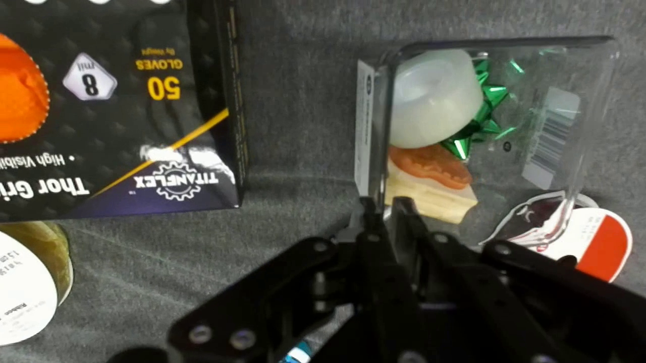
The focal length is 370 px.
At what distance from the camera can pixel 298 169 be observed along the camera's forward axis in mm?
243

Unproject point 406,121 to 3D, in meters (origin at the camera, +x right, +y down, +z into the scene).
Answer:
(0.044, -0.033, 0.197)

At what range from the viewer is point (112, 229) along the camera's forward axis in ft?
0.805

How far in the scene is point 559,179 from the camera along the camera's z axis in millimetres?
269

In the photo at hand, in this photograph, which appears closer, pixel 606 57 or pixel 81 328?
pixel 606 57

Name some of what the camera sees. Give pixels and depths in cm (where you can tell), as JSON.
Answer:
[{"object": "whitish roll", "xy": [437, 99], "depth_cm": 19.2}, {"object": "green decorating ribbon", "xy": [487, 108]}, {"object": "clear stationery holder", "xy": [381, 150]}]

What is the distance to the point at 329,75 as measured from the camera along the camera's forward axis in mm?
221

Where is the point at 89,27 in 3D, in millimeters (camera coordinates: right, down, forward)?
(-90, -60, 143)

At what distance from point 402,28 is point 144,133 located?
151mm

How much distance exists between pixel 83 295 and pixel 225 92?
205 millimetres

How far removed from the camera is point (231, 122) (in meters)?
0.171

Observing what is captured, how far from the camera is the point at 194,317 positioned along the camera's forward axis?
0.088 metres

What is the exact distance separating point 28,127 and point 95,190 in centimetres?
3.6

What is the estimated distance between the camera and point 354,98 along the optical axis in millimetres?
229

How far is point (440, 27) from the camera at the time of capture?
8.53 inches

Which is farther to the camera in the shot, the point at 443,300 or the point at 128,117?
the point at 128,117

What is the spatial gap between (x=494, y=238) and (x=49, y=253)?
308mm

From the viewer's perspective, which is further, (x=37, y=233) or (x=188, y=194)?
(x=37, y=233)
